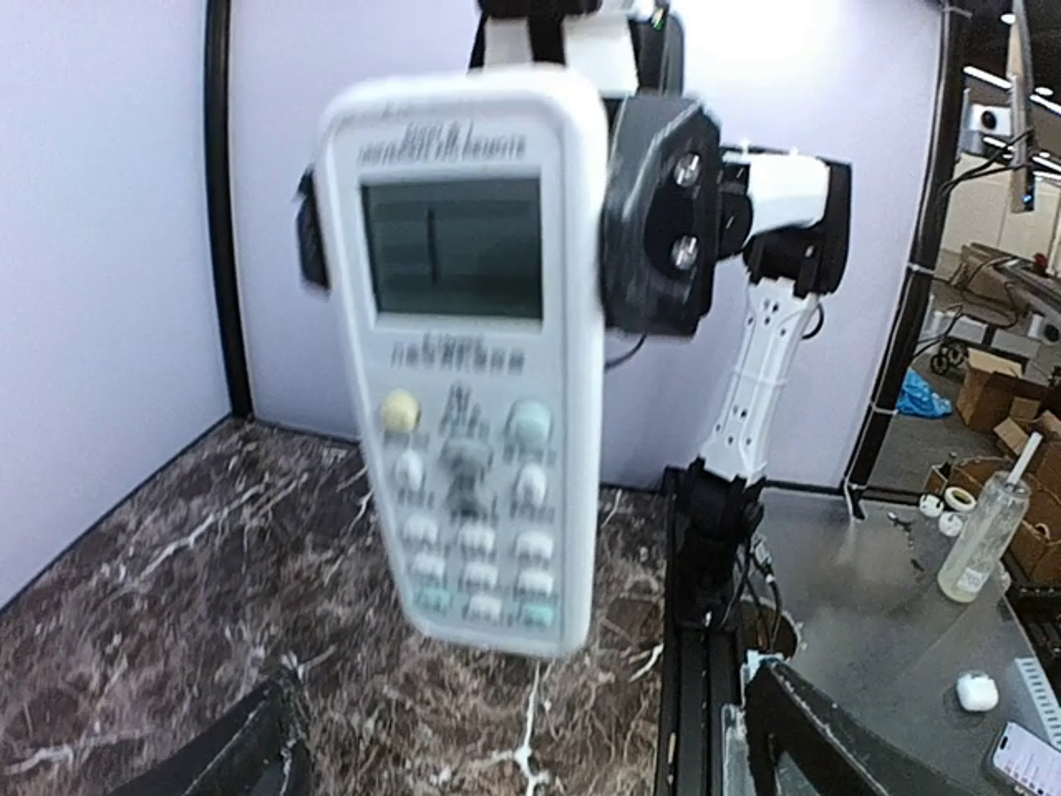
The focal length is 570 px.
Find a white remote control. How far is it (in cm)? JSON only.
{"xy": [461, 181], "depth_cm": 8.2}
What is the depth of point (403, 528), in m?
0.126
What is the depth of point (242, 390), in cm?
92.6
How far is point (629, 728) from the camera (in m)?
0.434
